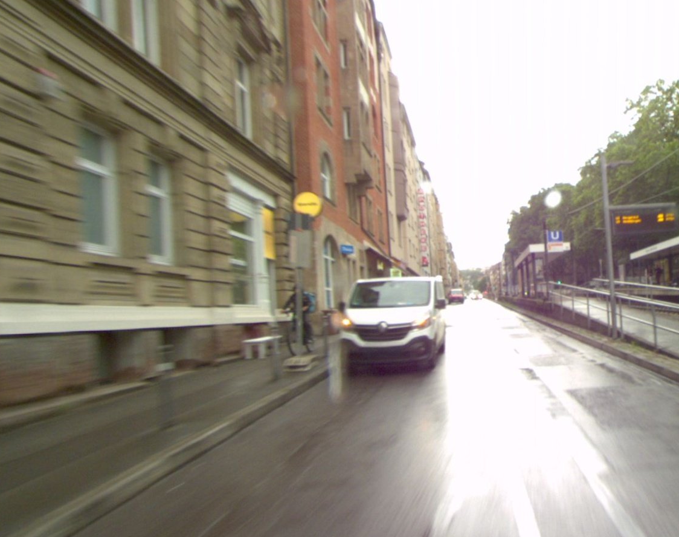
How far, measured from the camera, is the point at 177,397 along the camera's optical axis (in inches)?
379

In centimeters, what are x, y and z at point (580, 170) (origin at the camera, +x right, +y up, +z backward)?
(2140, 892, -4578)

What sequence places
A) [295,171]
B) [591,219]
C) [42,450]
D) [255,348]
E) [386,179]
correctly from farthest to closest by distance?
[591,219] → [386,179] → [295,171] → [255,348] → [42,450]

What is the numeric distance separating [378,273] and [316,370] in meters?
23.5

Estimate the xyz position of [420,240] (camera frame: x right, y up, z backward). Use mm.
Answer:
(9033, 2998, -58822)

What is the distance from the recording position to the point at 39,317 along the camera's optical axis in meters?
8.18

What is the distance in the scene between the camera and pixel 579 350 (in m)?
12.9

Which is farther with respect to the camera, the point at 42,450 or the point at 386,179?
the point at 386,179

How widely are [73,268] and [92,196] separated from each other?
181cm

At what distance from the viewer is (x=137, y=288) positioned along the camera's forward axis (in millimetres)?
10308

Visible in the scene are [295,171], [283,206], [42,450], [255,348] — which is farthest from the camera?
[295,171]

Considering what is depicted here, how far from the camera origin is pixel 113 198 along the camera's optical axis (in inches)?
407

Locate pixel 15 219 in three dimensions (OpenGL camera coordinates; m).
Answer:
(-3.49, 0.54, -7.99)

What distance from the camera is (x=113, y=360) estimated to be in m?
10.1

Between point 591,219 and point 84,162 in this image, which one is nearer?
point 84,162

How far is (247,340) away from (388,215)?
82.8 feet

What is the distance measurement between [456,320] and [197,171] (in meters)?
18.8

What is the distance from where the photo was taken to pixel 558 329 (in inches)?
716

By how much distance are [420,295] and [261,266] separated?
15.7 ft

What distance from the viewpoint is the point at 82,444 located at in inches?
276

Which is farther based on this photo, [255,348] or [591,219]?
[591,219]

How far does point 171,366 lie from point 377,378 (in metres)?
3.74

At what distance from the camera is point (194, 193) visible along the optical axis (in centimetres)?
1248
